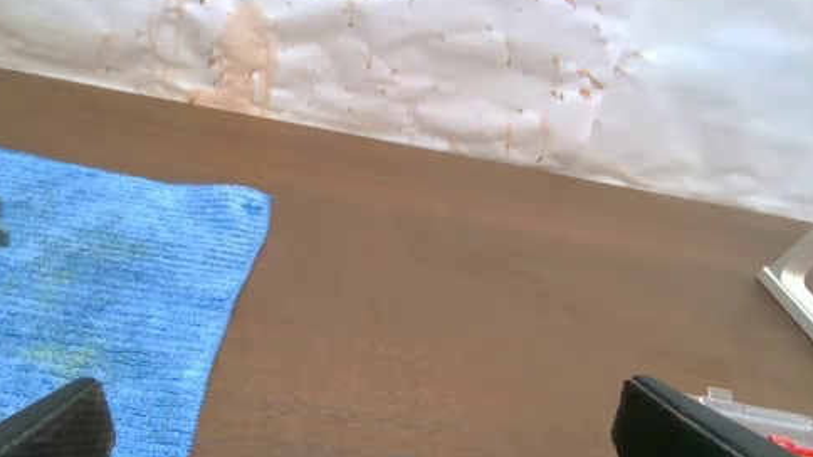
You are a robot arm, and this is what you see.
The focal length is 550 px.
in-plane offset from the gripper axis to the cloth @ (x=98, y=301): 16.4cm to the left; 11.9cm down
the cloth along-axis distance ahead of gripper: 18.7cm
